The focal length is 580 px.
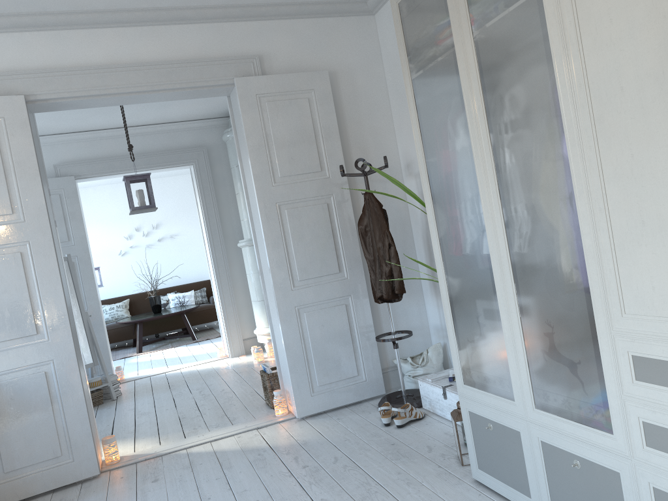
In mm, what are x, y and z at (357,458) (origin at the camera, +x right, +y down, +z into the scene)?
(128, 1058, 3105)

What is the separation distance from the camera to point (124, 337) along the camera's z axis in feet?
30.6

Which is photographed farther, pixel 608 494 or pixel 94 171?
pixel 94 171

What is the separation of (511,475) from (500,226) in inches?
39.8

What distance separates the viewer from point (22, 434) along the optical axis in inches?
132

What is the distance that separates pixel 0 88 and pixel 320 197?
2.06 m

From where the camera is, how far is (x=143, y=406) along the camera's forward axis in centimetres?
519

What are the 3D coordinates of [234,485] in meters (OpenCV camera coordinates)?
(-0.52, 1.18, 3.04)

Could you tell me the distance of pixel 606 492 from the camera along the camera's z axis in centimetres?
182

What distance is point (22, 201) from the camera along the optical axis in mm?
3407

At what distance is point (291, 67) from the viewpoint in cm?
406

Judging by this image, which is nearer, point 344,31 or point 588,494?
point 588,494

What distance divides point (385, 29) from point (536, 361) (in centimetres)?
258

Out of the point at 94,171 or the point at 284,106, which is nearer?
the point at 284,106

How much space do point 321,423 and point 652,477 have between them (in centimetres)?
242

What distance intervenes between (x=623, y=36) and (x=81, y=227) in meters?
5.96

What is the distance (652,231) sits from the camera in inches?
58.3

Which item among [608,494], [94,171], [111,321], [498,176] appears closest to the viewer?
[608,494]

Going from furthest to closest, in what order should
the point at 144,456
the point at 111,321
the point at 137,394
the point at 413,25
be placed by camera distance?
the point at 111,321 > the point at 137,394 > the point at 413,25 > the point at 144,456

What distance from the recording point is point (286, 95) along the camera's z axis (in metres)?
3.96

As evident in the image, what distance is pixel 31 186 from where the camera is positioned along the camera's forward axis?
11.3 ft

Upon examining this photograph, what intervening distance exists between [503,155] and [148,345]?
693 cm

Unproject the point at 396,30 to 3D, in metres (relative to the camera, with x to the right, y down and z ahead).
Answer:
(0.27, -1.00, 2.51)
